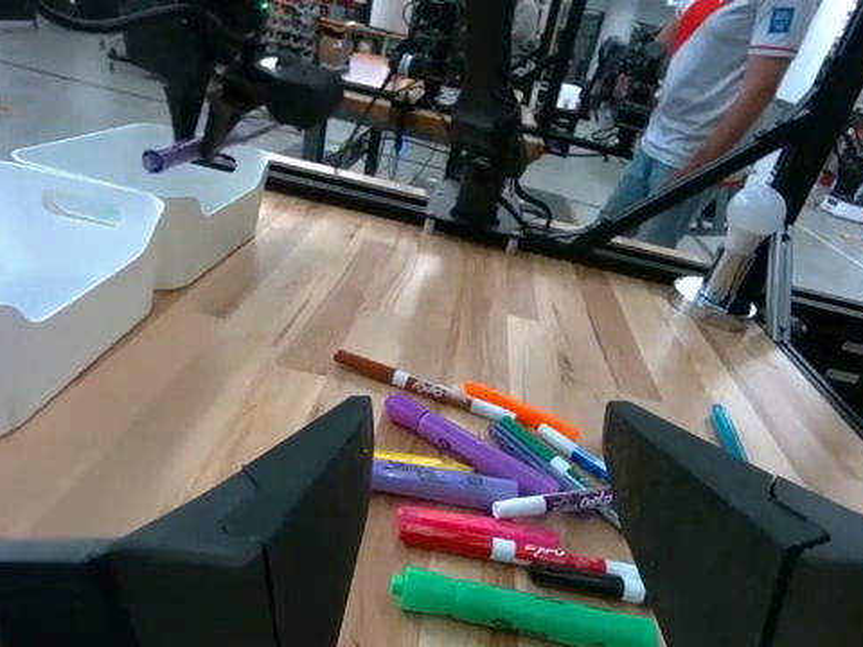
**Are the jaws nearer the green marker seen at (558, 620) or the purple marker seen at (493, 464)?**
The green marker is closer.

**Need depth of the red marker seen at (477, 547) from the camera. Report lengths in centimetres.**
The camera is 29 cm from the red marker seen at (477, 547).

**wrist cam: the red marker seen at (477, 547) above or below the jaws' center line, how far
Report lengths in centimetres.**
Jog 14 cm down.

